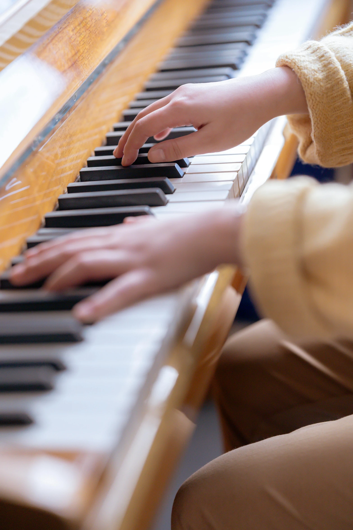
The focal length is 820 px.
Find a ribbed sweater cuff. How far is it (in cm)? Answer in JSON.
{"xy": [280, 255], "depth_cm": 49.2}
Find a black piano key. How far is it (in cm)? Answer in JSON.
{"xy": [113, 199], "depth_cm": 67.4}
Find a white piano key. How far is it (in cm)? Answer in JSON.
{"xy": [188, 207], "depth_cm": 65.6}
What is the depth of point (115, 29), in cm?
86.0
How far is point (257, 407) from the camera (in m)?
0.79
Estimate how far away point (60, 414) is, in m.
0.47
